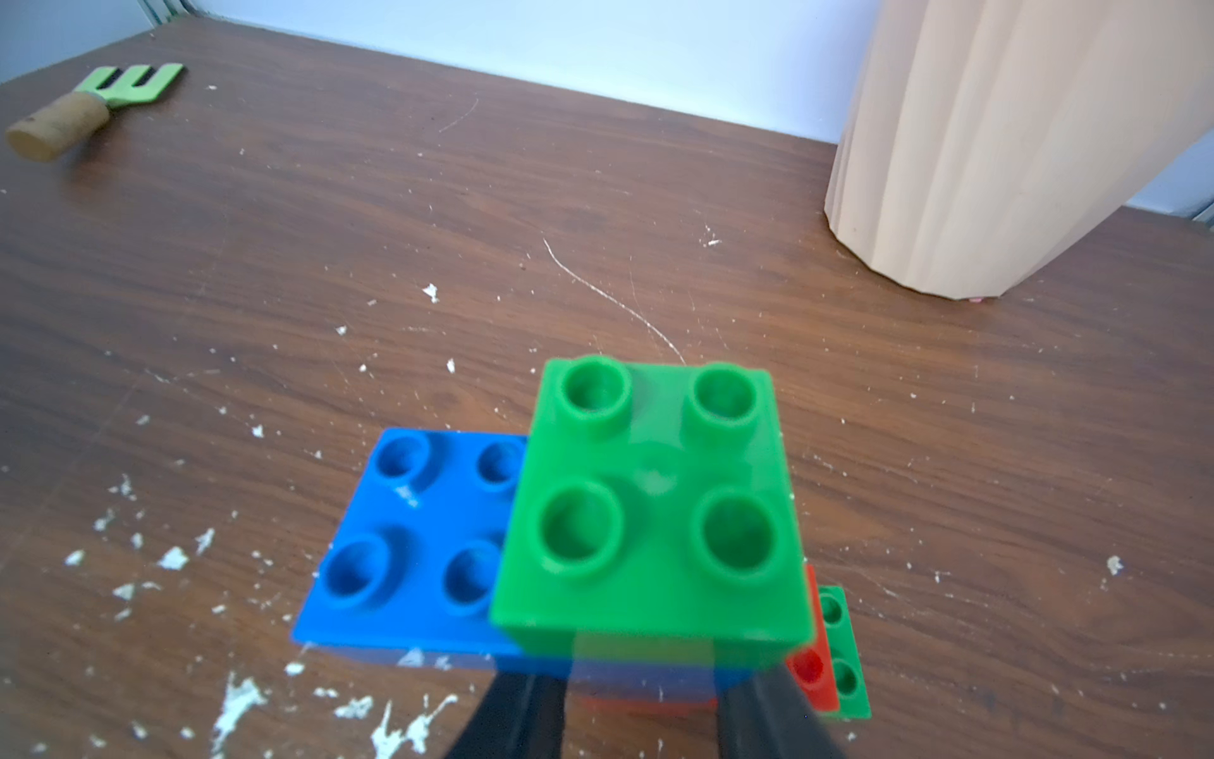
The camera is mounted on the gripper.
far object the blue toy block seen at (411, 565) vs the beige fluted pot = the beige fluted pot
